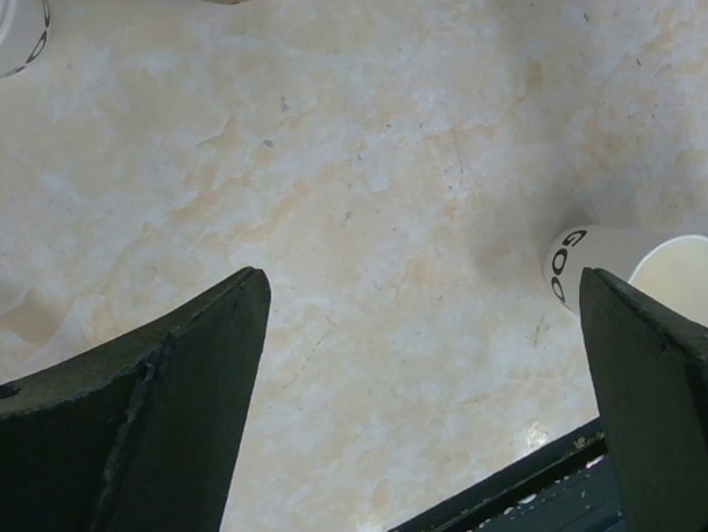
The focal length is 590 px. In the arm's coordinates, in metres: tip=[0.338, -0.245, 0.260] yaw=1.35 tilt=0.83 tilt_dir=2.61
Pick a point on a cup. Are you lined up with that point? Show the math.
Cup: at (675, 265)
Going straight down, the gripper lands at: (300, 200)
Gap right in the image ~ 0.233 m
Gap up in the image ~ -0.043 m
Image right, in the arm's axes = (cos(yaw), sin(yaw)) = (cos(1.35), sin(1.35)) = (0.219, 0.976)
Image up, in the arm's axes = (-sin(yaw), cos(yaw)) = (-0.976, 0.219)
Move = gap right * image right + gap up * image up = 0.233 * (0.219, 0.976) + (-0.043) * (-0.976, 0.219) = (0.093, 0.218) m
Target = tip + move = (0.338, -0.245) + (0.093, 0.218) = (0.431, -0.027) m
Length of the move = sqrt(0.093**2 + 0.218**2) = 0.237 m
Lined up (within 0.02 m)? 0.237 >= 0.02, so no
